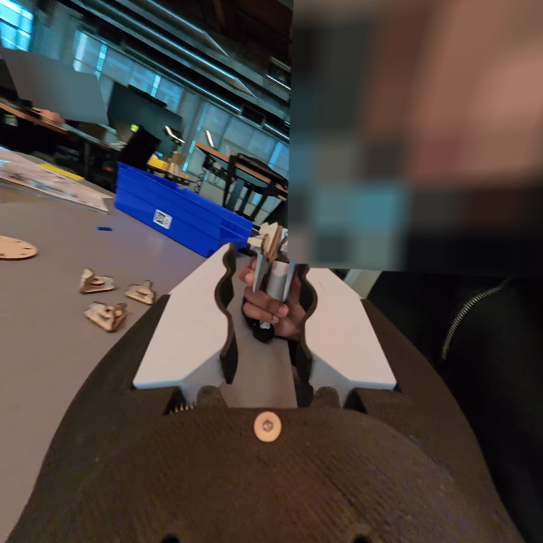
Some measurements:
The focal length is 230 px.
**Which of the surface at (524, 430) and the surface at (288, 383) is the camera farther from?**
the surface at (288, 383)

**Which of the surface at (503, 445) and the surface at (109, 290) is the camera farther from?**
the surface at (109, 290)

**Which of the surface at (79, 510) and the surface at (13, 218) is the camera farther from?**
the surface at (13, 218)

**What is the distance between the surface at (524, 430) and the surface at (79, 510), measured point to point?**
about 254mm

